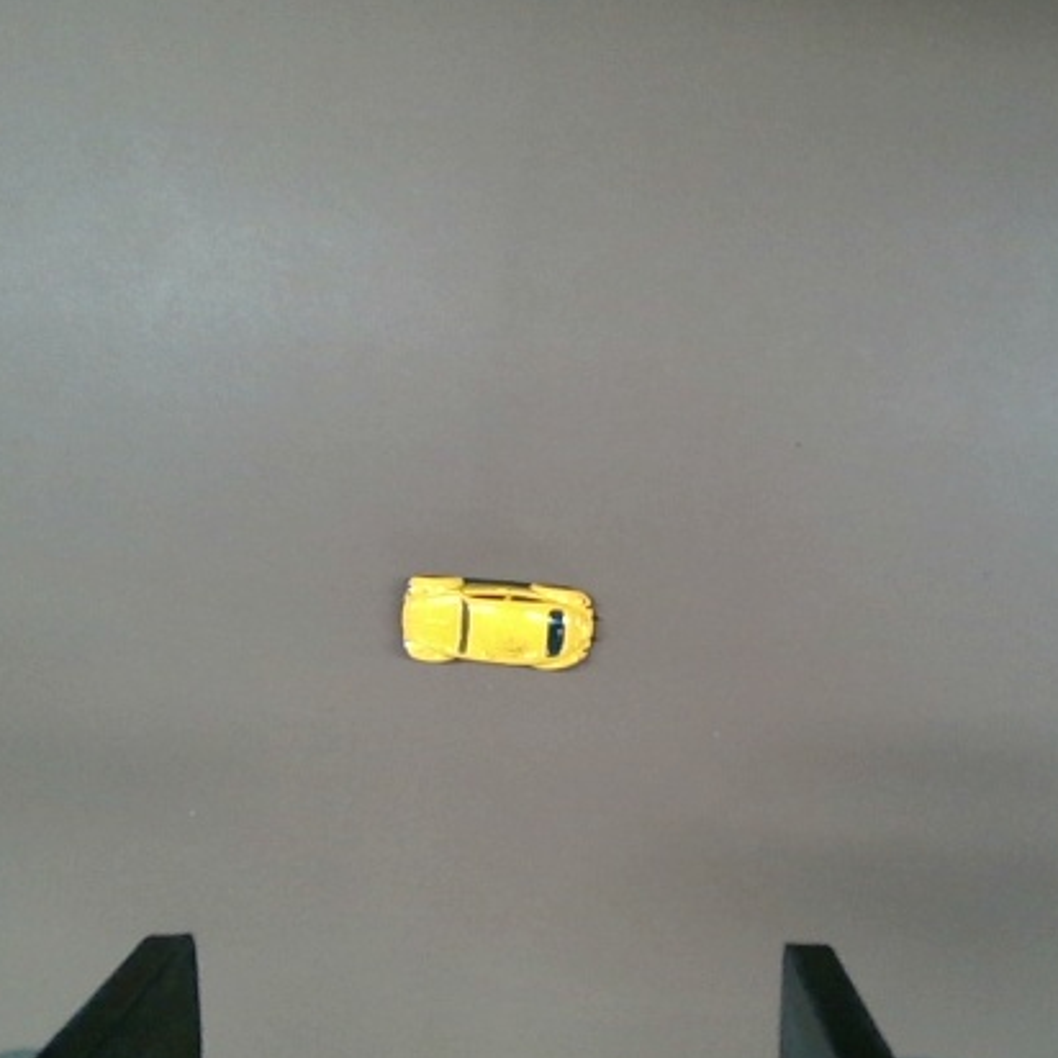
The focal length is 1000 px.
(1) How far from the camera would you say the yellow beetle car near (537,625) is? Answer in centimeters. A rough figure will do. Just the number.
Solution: 53
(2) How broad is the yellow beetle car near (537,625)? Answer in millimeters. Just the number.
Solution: 45
